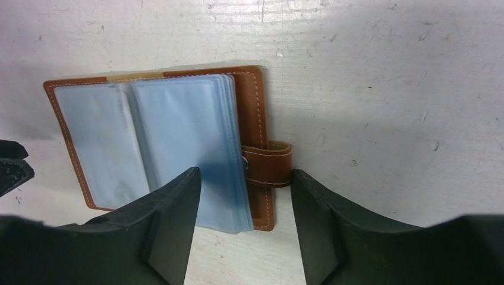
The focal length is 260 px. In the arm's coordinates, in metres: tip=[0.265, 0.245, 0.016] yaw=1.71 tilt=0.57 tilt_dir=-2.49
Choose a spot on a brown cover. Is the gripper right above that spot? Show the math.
Brown cover: pixel (268, 154)
Spot straight below the gripper: (244, 173)
Gap right in the image ≈ 0.014 m
Gap up in the image ≈ 0.015 m
Image right, in the arm's axes = (cos(yaw), sin(yaw)) = (cos(1.71), sin(1.71)) = (-0.139, 0.990)
Image up, in the arm's axes = (-sin(yaw), cos(yaw)) = (-0.990, -0.139)
Move = gap right × image right + gap up × image up = 0.014 × (-0.139, 0.990) + 0.015 × (-0.990, -0.139) = (-0.017, 0.012) m
Target = tip + move = (0.265, 0.245) + (-0.017, 0.012) = (0.248, 0.257) m
Length of the move = √((-0.017)² + 0.012²) = 0.021 m
Lined up (within 0.02 m)? 0.021 ≥ 0.02, so no
